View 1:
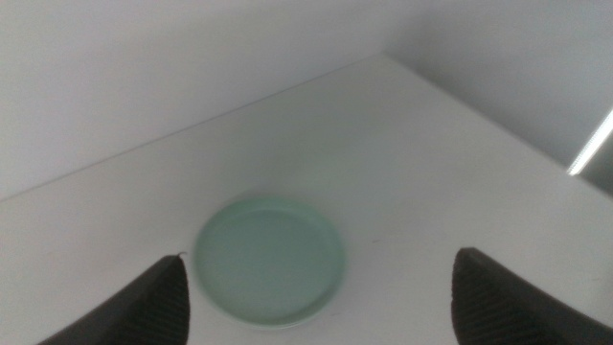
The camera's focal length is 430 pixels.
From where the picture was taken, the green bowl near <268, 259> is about 56 cm away.
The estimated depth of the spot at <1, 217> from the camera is 57 cm.
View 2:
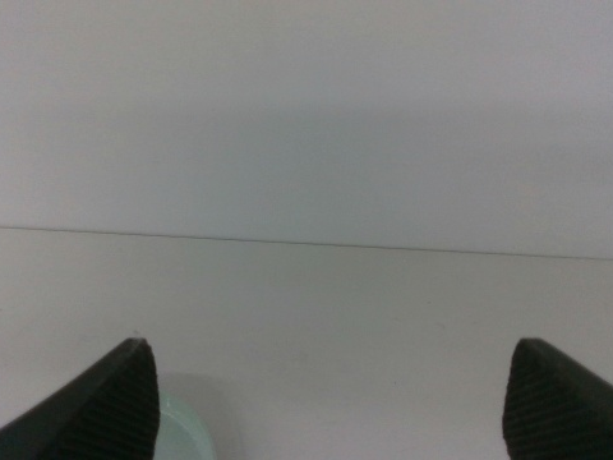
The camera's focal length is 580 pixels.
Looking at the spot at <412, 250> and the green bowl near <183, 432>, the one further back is the spot at <412, 250>.
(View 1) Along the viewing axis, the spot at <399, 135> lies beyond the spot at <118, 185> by 12 cm.
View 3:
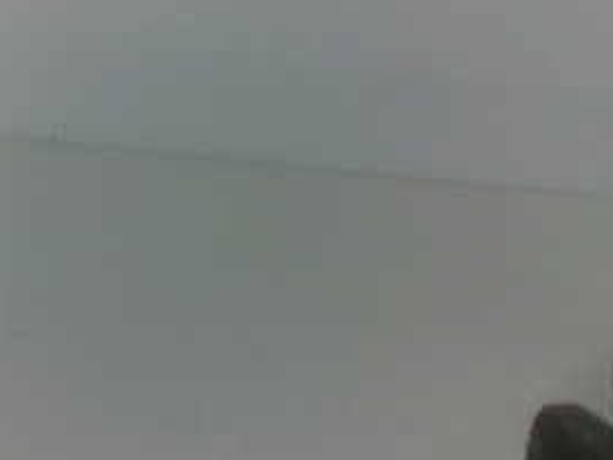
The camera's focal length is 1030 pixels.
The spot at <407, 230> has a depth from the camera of 59 cm.
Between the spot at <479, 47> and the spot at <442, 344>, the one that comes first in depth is the spot at <442, 344>.
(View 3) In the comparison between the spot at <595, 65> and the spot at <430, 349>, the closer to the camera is the spot at <430, 349>.
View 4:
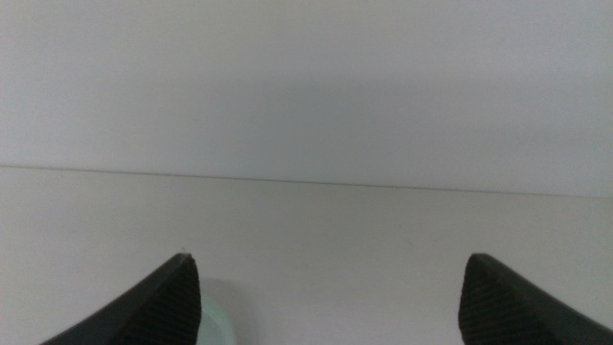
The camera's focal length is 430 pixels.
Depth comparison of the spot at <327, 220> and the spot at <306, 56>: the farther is the spot at <327, 220>.
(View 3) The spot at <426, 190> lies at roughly 64 cm from the camera.
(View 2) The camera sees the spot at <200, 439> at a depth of 49 cm.
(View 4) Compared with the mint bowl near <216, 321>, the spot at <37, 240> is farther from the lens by 13 cm.
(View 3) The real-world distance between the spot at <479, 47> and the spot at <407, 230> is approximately 13 cm.
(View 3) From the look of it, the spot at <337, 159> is 67 cm from the camera.
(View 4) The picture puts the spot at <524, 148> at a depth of 53 cm.
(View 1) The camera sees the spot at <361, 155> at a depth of 70 cm.
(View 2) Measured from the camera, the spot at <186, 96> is 53 cm away.
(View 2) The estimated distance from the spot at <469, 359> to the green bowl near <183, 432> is 26 cm.
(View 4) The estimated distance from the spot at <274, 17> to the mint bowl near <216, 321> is 35 cm.
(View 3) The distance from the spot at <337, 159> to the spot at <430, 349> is 21 cm.
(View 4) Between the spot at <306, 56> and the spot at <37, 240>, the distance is 47 cm.
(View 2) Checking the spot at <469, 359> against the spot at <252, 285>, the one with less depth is the spot at <469, 359>.
